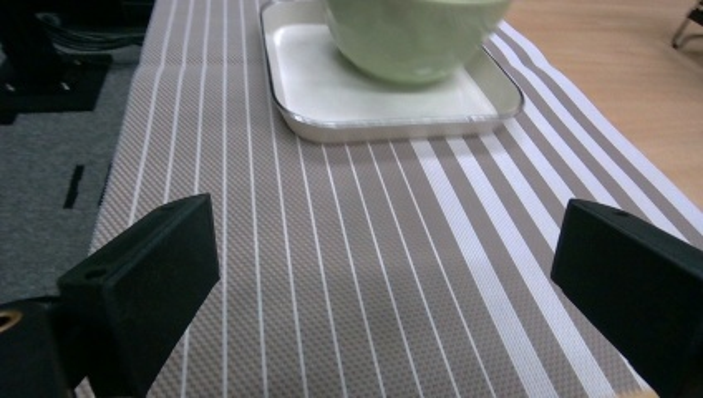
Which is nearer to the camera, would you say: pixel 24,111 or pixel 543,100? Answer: pixel 543,100
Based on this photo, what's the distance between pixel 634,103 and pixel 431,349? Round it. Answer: 26 centimeters
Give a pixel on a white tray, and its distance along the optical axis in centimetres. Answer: 390,100, 23 centimeters
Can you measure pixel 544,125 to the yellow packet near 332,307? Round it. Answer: not visible
